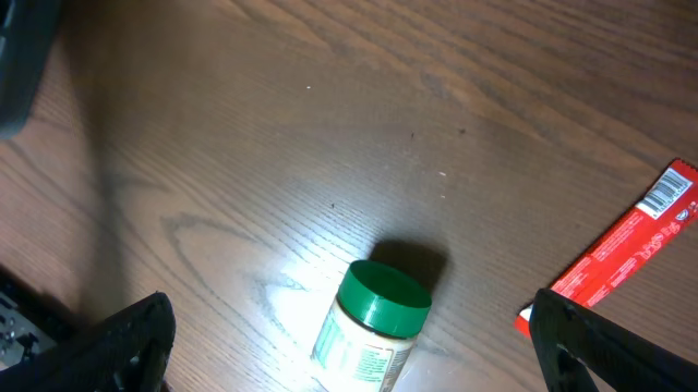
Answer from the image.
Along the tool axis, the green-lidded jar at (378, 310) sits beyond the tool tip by 10.7 cm.
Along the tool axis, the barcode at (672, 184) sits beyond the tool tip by 14.2 cm.
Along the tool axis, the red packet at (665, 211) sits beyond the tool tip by 13.4 cm.
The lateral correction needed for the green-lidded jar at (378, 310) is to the right.
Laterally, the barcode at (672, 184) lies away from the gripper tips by 21.3 cm to the right.
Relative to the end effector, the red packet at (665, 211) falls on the right.
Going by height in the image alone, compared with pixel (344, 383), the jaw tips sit higher.
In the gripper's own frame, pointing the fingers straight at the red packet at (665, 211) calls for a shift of 20.9 cm to the right and 3.5 cm down.
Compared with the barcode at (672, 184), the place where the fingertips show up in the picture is lower.
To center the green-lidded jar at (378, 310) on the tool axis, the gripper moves 2.1 cm to the right and 9.4 cm down.
